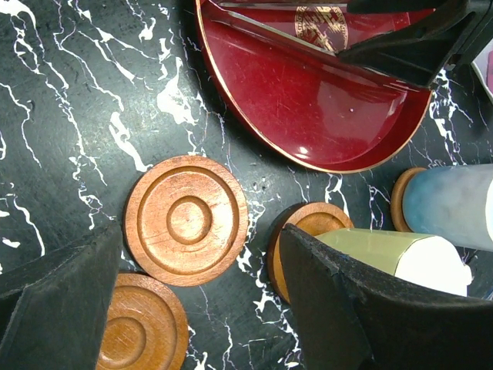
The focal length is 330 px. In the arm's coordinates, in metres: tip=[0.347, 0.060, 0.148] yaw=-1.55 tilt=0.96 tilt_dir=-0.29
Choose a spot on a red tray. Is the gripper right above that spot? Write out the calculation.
Red tray: at (338, 122)
Going straight down, the gripper lands at: (138, 213)
Gap right in the picture ≈ 0.212 m
Gap up in the picture ≈ 0.091 m
Picture right, in the arm's axes = (cos(yaw), sin(yaw)) = (cos(-1.55), sin(-1.55)) = (0.021, -1.000)
Picture up, in the arm's axes = (-sin(yaw), cos(yaw)) = (1.000, 0.021)
Move = gap right * picture right + gap up * picture up = 0.212 * (0.021, -1.000) + 0.091 * (1.000, 0.021) = (0.095, -0.210) m
Goal = tip + move = (0.347, 0.060) + (0.095, -0.210) = (0.442, -0.150) m
Distance to move = sqrt(0.095^2 + (-0.210)^2) = 0.230 m
Lined up (within 0.02 m)? 0.230 >= 0.02, so no
